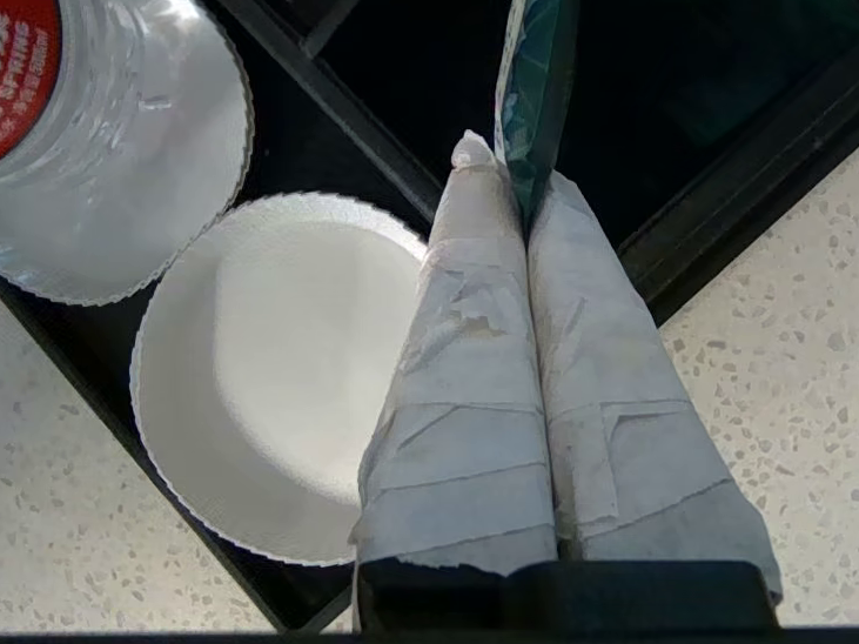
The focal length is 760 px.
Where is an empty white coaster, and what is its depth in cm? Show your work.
Location: (262, 371)
Edge pixels: (222, 538), (307, 193)
Apparent size = √((307 − 222)² + (538 − 193)²) = 355 px
Real size ≈ 10.0 cm
Distance = focal length × real size ÷ apparent size = 760 × 10.0 ÷ 355 = 21.4 cm
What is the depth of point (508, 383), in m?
0.081
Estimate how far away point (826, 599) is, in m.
0.215
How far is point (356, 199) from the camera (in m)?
0.226
